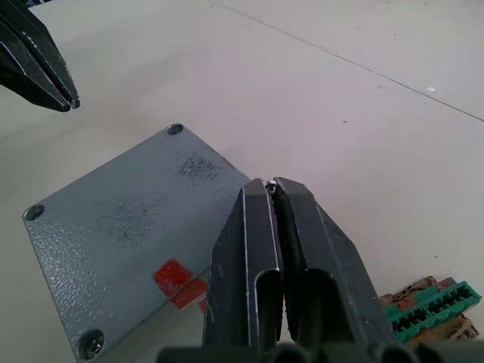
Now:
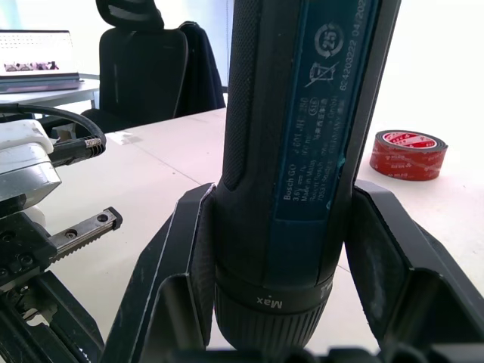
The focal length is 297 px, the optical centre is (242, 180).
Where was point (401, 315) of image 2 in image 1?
on the gripper
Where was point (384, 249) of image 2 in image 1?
on the gripper
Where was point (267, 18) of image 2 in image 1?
moved
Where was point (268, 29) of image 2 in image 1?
moved
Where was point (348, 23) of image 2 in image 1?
moved
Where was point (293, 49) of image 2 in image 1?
moved
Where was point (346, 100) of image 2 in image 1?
moved
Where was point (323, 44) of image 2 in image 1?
out of view
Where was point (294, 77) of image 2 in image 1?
moved
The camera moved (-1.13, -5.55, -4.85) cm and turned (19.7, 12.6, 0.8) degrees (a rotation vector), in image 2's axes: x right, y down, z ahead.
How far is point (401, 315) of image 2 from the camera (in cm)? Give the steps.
In image 1: it moves with the camera, so can't triangulate
Estimated depth ≈ 6.1 cm
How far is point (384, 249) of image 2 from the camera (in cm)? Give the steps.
In image 1: it moves with the camera, so can't triangulate
Estimated depth ≈ 6.3 cm
